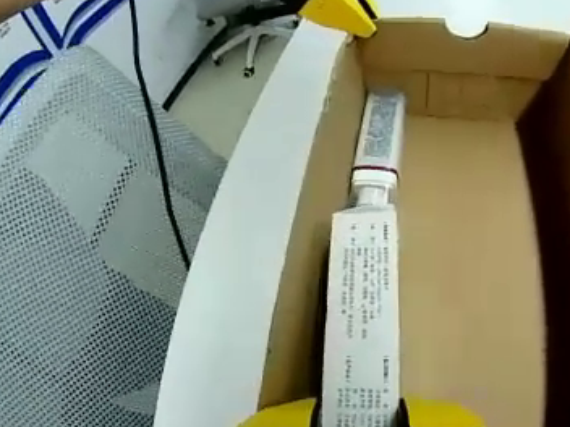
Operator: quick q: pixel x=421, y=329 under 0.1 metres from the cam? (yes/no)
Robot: No
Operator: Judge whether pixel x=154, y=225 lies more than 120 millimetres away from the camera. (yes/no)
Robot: Yes
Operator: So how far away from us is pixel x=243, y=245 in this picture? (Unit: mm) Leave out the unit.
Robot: 236
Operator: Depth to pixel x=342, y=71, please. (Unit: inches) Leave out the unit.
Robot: 7.2
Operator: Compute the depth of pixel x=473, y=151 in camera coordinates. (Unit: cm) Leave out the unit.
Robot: 21.7
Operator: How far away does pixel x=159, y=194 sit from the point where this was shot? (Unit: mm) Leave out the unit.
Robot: 259
